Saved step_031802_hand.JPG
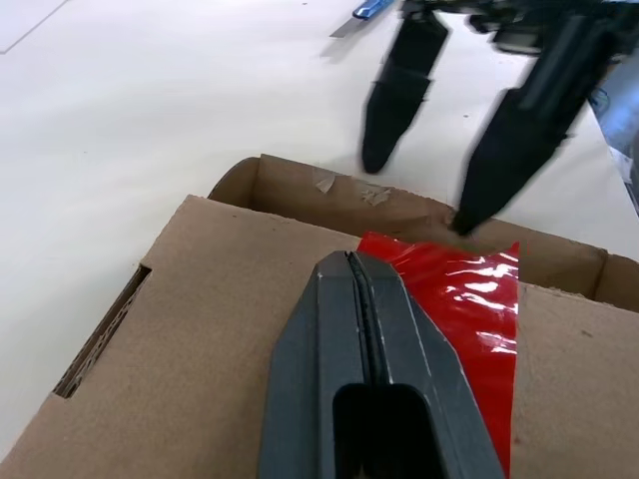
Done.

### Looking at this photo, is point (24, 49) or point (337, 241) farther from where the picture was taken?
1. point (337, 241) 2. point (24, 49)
2.

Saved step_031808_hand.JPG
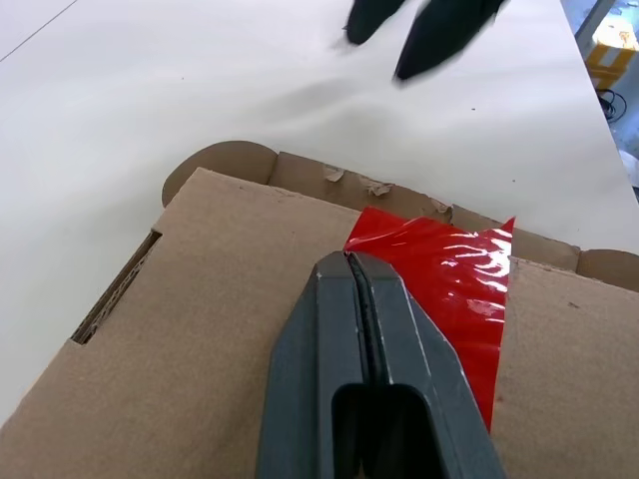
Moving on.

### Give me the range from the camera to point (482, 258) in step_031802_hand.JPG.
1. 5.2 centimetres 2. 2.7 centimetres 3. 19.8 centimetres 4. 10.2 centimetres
4.

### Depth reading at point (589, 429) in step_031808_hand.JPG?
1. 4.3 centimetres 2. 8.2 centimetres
2.

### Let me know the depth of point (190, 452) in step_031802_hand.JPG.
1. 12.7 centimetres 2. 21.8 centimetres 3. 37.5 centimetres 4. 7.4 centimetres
4.

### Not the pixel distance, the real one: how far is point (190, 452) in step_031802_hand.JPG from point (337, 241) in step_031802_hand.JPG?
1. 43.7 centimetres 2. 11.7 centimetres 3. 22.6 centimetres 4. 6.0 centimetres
4.

